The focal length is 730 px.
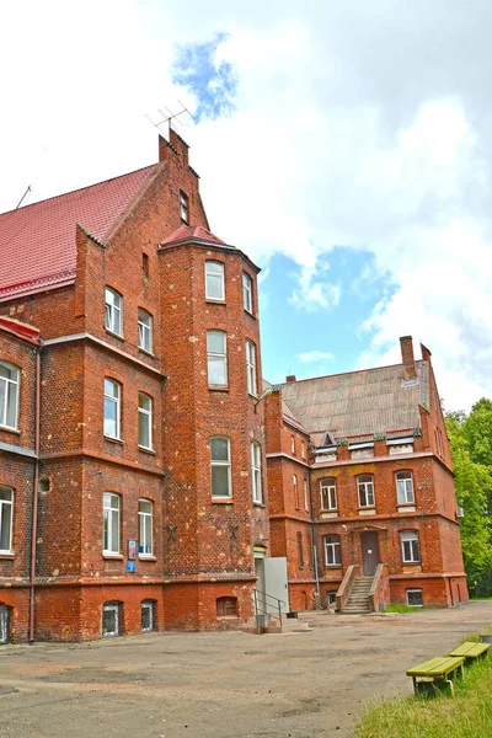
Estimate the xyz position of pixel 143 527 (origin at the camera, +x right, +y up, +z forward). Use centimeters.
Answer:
(-331, -509, 2362)

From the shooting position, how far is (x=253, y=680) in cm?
1168

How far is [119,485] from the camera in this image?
2231 centimetres

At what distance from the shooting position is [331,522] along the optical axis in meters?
41.5

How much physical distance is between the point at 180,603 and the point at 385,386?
83.1 ft

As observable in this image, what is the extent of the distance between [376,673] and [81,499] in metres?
10.7

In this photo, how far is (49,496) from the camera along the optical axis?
20.7 m

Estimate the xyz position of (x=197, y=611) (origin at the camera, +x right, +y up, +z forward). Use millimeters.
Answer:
(-1533, -7663, 23125)

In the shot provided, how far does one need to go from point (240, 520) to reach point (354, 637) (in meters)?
6.22

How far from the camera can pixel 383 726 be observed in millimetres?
7367

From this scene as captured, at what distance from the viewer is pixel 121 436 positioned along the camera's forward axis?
75.0 feet

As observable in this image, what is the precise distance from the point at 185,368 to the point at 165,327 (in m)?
1.80

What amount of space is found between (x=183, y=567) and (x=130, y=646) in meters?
5.66

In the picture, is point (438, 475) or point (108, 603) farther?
point (438, 475)

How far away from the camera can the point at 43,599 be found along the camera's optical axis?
19.9 metres

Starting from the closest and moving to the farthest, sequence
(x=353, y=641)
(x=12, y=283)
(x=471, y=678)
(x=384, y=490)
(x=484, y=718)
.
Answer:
(x=484, y=718) → (x=471, y=678) → (x=353, y=641) → (x=12, y=283) → (x=384, y=490)

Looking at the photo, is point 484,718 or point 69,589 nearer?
point 484,718

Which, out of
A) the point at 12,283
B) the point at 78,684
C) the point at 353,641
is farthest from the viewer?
the point at 12,283

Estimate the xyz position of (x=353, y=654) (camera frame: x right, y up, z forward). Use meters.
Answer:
(2.23, -5.92, 15.19)

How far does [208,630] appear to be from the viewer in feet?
75.9

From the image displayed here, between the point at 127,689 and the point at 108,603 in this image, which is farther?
the point at 108,603

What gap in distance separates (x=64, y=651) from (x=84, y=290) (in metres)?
10.0

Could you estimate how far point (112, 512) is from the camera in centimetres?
2206
